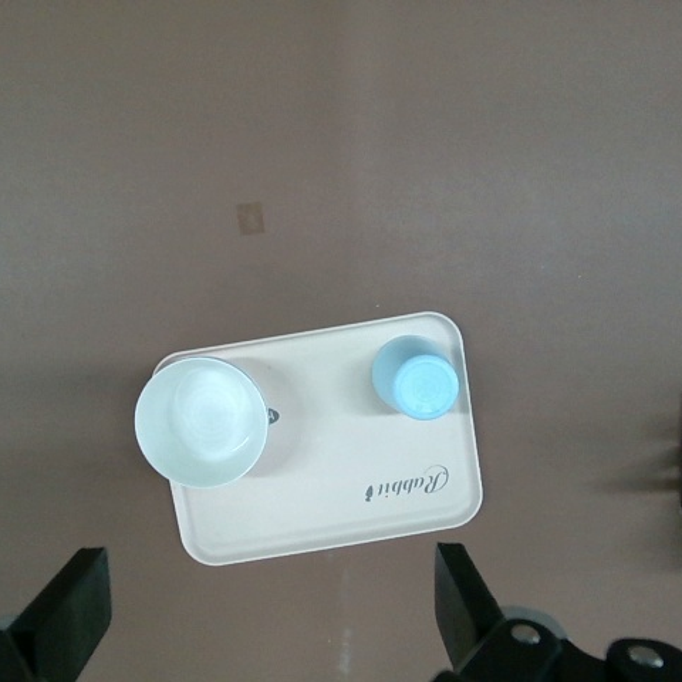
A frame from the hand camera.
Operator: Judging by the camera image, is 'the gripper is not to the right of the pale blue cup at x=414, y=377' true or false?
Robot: true
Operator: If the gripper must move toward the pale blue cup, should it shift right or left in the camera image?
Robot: right
